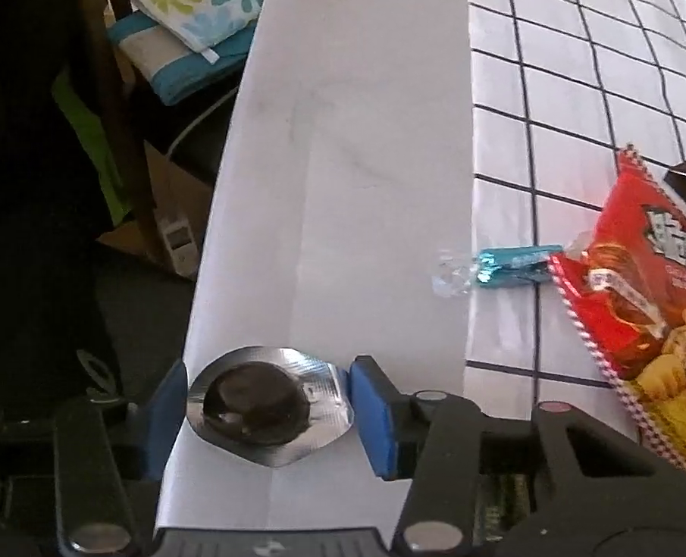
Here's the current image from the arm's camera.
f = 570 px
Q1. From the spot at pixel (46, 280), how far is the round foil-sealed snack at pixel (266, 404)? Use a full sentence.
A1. As the crow flies, the spot at pixel (46, 280) to the round foil-sealed snack at pixel (266, 404) is 33.0 cm.

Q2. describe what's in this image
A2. A gripper with blue pads is around a foil package with a dark round center, on a table with a teal-wrapped candy and a red snack bag to the right.

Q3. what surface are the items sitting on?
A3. a white table with a black grid pattern on part of it

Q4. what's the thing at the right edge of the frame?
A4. It's a red and yellow snack bag with a checkered edge.

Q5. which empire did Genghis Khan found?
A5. the Mongol Empire

